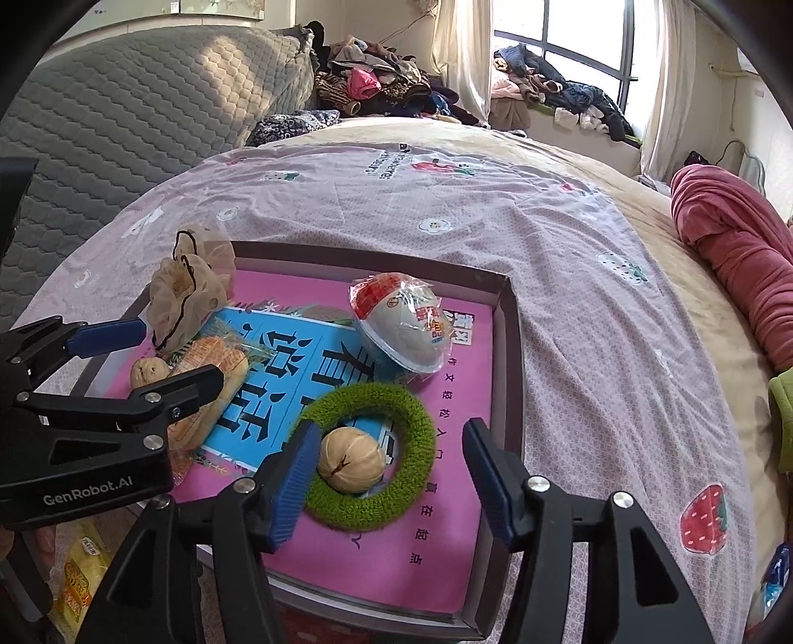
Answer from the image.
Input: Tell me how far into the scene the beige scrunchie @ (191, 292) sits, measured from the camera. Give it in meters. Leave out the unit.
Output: 0.187
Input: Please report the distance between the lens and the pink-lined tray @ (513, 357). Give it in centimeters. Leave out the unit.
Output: 17.5
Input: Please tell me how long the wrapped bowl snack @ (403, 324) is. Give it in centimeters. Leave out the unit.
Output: 6.6
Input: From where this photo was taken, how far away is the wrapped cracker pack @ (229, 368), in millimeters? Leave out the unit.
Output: 168
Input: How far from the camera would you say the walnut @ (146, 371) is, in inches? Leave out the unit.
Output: 6.1
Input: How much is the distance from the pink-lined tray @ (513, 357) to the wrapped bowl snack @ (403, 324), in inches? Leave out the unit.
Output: 2.8
